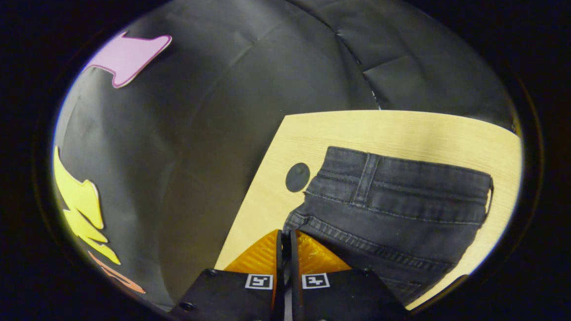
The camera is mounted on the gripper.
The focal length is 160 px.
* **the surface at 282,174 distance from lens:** 35 centimeters
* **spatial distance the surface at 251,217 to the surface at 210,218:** 12 centimeters
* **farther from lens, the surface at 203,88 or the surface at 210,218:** The surface at 210,218
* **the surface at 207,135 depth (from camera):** 34 centimeters
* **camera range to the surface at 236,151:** 40 centimeters
